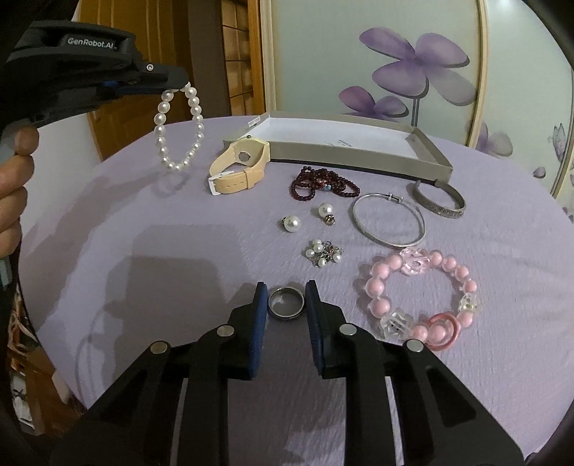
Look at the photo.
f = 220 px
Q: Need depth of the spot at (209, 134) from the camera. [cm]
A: Its depth is about 39.1 centimeters.
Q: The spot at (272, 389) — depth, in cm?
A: Somewhere near 8.8 centimeters.
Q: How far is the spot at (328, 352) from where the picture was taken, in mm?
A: It's about 68 millimeters away.
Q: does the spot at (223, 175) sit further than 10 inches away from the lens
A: Nope
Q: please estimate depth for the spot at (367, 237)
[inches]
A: Depth: 6.4 inches.
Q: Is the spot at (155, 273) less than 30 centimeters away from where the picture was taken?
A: Yep
